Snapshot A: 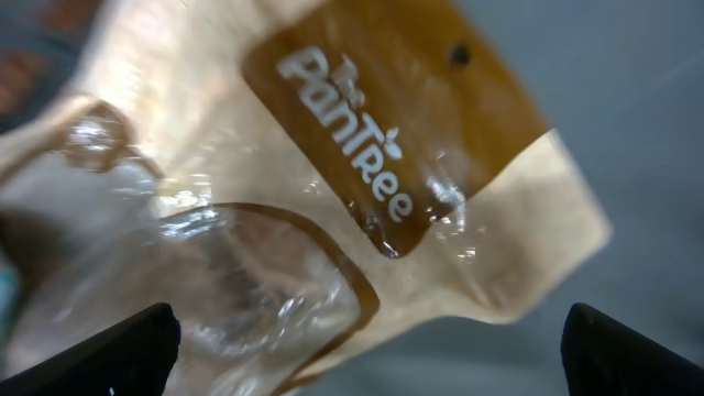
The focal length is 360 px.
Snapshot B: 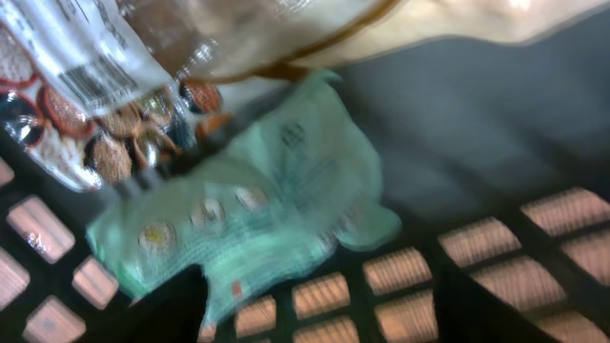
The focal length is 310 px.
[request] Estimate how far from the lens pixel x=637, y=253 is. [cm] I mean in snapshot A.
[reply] About 12.5 centimeters.
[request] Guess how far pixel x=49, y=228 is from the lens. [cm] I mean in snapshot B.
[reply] Maybe 13.0 centimeters.
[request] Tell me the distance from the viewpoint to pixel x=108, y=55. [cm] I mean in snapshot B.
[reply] It's roughly 9.9 centimeters from the lens.
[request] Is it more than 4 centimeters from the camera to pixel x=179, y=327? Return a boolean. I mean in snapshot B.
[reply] true
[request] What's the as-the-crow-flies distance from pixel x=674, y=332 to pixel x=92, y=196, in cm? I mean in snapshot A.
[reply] The distance is about 21.0 centimeters.
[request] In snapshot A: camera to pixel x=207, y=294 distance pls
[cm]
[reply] I'd say 12.0 centimeters.
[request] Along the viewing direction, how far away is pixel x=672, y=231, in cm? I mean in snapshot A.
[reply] 12.3 centimeters or so.
